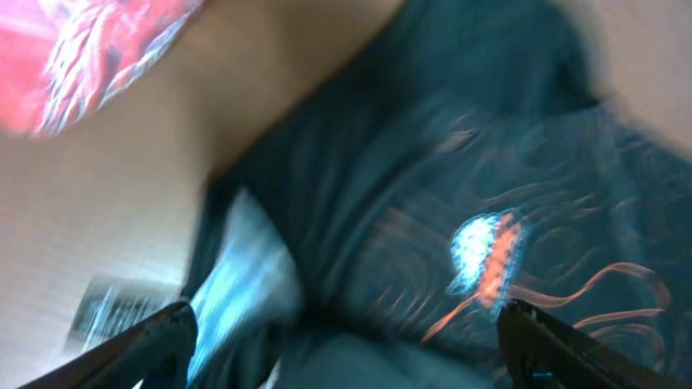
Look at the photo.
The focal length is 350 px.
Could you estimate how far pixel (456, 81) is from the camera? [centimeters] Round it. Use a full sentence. The image puts pixel (456, 81) at a depth of 26 centimeters.
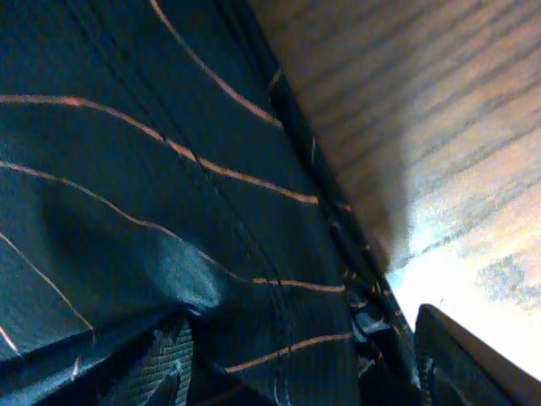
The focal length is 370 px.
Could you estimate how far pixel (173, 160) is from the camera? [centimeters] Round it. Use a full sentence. The image puts pixel (173, 160) at a depth of 8 centimeters.
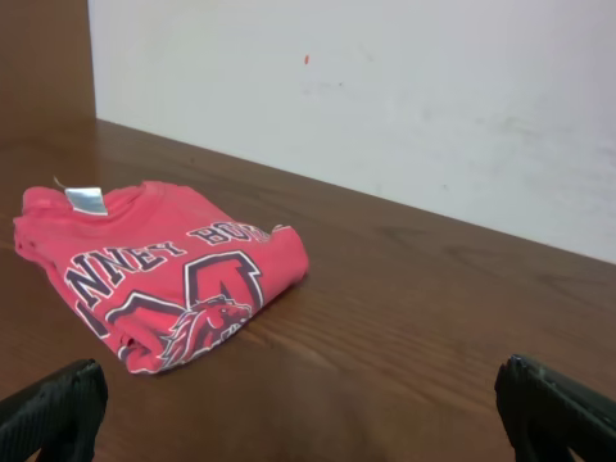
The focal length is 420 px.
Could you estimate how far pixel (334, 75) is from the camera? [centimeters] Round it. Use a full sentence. The image puts pixel (334, 75) at a depth of 59 centimeters.
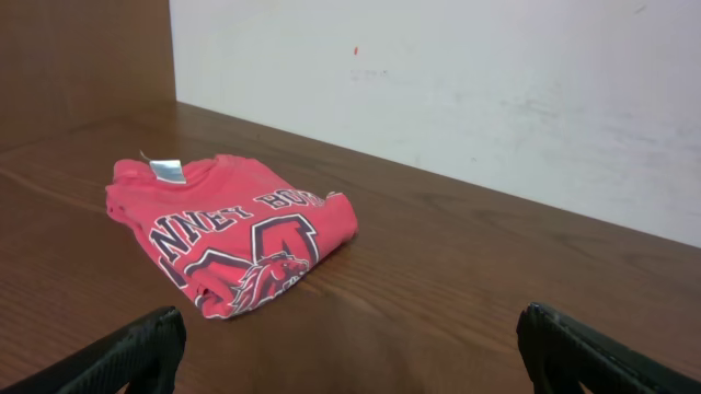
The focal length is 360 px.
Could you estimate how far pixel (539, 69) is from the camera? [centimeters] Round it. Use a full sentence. The image puts pixel (539, 69) at a depth of 52 centimeters.
